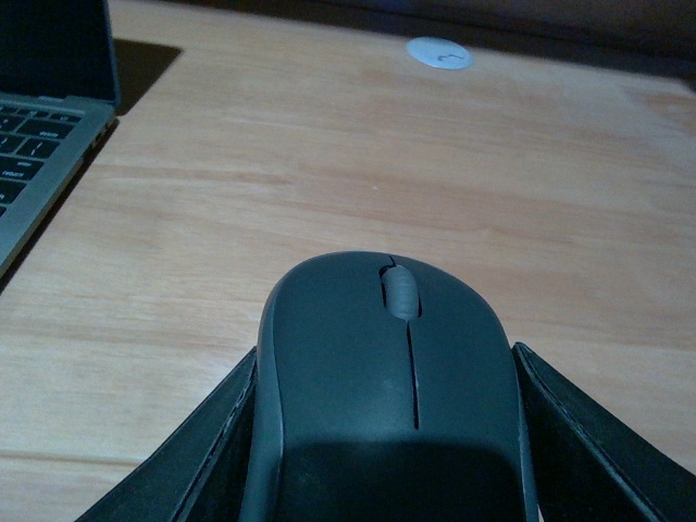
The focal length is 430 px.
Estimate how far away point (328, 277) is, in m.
0.095
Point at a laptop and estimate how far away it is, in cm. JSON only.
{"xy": [44, 121], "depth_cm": 27.7}
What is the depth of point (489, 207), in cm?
30.4
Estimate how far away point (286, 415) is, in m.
0.072
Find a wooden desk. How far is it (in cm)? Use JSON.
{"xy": [327, 163], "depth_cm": 31.0}
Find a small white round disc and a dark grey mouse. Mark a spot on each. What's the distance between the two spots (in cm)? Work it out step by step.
Small white round disc: pixel (440, 52), depth: about 48.0 cm
Dark grey mouse: pixel (392, 381), depth: about 7.6 cm
Difference across the image: about 27.5 cm
Depth difference = 48.0 - 7.6 = 40.4 cm
Straight-line distance = sqrt(difference across the image^2 + depth difference^2) = sqrt(27.5^2 + 40.4^2) = 48.9 cm
